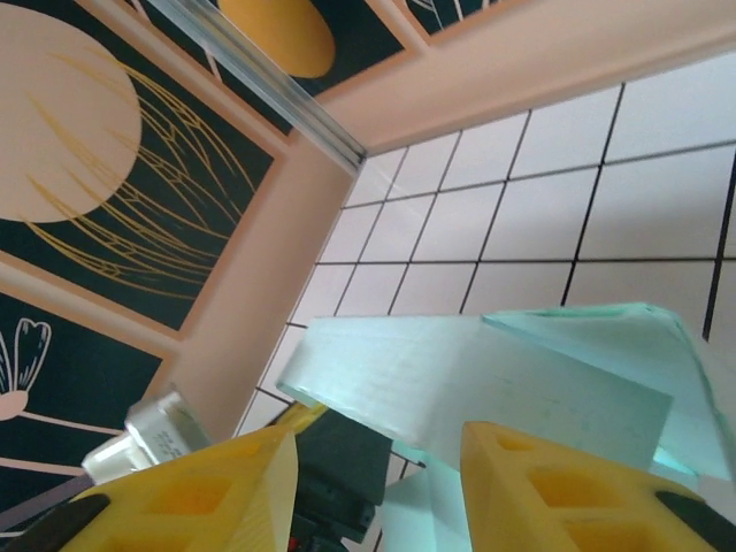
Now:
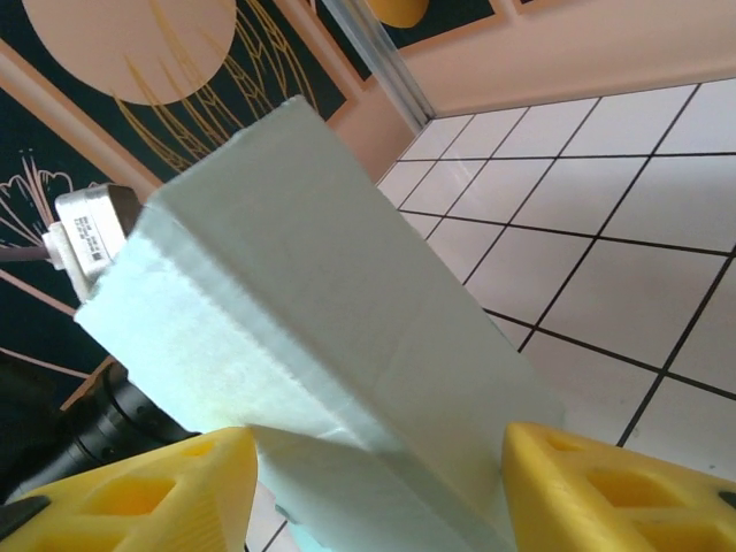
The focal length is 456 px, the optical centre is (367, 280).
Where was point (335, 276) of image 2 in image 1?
moved
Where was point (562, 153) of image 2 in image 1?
[511, 175]
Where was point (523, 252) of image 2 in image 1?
[504, 289]
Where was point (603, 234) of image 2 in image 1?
[580, 256]
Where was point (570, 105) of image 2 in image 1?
[503, 123]
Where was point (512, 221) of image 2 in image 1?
[482, 256]
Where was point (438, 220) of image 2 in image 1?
[404, 267]
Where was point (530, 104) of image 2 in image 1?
[461, 127]
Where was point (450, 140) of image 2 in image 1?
[391, 178]
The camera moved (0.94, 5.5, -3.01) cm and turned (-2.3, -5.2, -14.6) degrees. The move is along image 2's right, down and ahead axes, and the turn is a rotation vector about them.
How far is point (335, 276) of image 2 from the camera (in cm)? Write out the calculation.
Same point in image 1: it moved, so can't triangulate
Depth: about 8.9 cm
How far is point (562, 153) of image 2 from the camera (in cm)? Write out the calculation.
Same point in image 1: (511, 175)
Lens distortion: small
Corrected for the turn = (511, 175) rotated by (2.3, 5.2, 14.6) degrees = (585, 199)
Parallax in y = 199 - 153 = 46 px
Pixels from centre = 199 - 280 = -81 px
Depth = (focal length * move down - pixels from centre * move ahead) / parallax = (456 * 5.5 - (-81) * (-3.01)) / 46 = (2508 - 243.81) / 46 = 2264.19 / 46 = 49.2 cm
